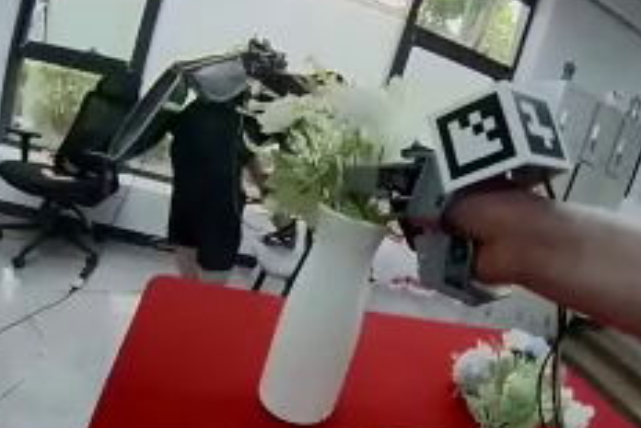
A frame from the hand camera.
**Question:** Could you tell me the width of the vase in centimetres? Answer in JSON.
**Answer:** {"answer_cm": 8.1}

**Question:** I'd like the distance from the camera to the vase. (Unit: centimetres) Answer in JSON.
**Answer:** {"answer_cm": 40.6}

